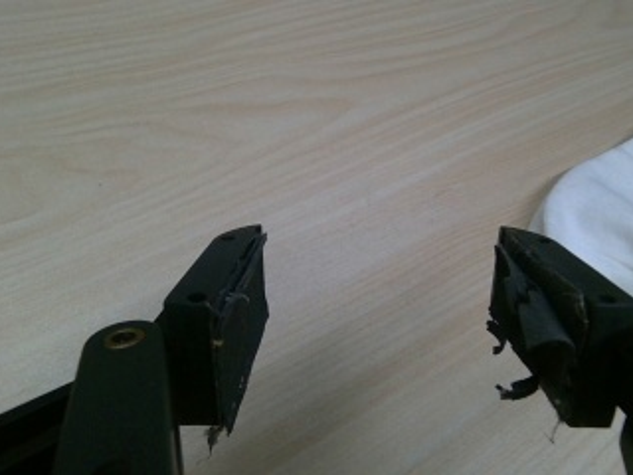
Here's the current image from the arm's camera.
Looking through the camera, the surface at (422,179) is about 7 inches away.
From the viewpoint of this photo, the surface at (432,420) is 5 inches away.
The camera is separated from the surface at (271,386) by 5 inches.
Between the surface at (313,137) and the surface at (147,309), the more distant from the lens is the surface at (313,137).
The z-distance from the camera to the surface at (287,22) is 9 inches.
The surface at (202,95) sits 7 inches from the camera.
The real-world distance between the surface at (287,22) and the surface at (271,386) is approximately 7 inches.
